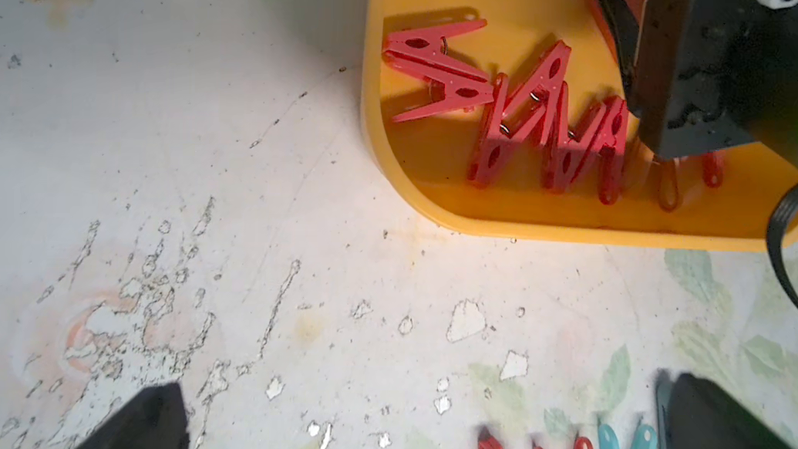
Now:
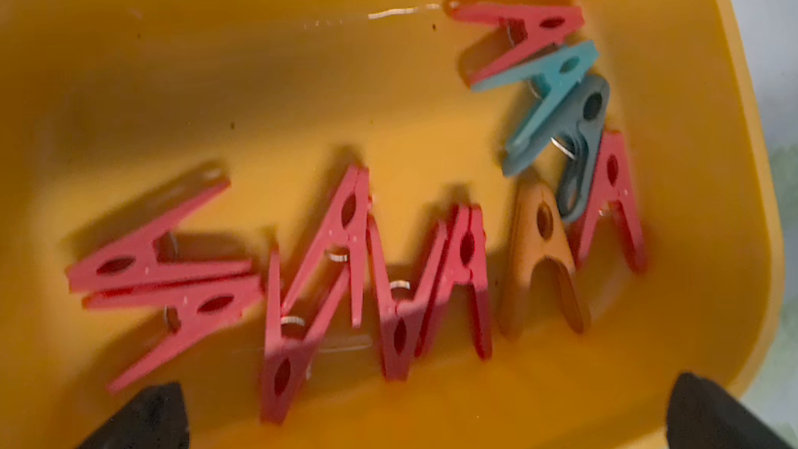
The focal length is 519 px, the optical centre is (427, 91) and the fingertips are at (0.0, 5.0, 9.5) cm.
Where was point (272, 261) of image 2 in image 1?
[502, 82]
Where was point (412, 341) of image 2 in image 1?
[572, 168]
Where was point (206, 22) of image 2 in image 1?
out of view
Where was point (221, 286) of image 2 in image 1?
[472, 83]
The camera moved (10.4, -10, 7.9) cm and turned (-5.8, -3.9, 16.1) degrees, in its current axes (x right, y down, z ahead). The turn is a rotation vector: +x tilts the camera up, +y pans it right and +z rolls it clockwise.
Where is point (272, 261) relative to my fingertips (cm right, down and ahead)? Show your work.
Match in image 1: (502, 82)
Lens distortion: small
With the camera's turn undone = (502, 82) rotated by (5.8, 3.9, -16.1) degrees = (526, 3)
Parallax in y = 3 - 261 = -258 px
Pixels from centre = 3 - 91 = -88 px
Depth = (focal length * move down - pixels from centre * move ahead) / parallax = (519 * (-10) - (-88) * 7.9) / (-258) = (-5190 - (-695.2)) / (-258) = -4494.8 / (-258) = 17.4 cm
Right of the camera ~ -5.2 cm
Down from the camera ~ 5.3 cm
From the fingertips = (right, down, depth) - fingertips = (-5.2, 5.3, 17.4) - (0.0, 5.0, 9.5) = (-5.2, 0.3, 7.9) cm
If I closed now, would that point be between the fingertips? no
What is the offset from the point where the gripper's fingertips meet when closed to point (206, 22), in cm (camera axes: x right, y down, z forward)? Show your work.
Match in image 1: out of view, so can't triangulate
Depth by eye ~ 18.6 cm
Right of the camera ~ -7.9 cm
Down from the camera ~ -2.3 cm
From the fingertips = (right, down, depth) - fingertips = (-7.9, -2.3, 18.6) - (0.0, 5.0, 9.5) = (-7.9, -7.3, 9.1) cm
If I closed now, would that point be between the fingertips? no
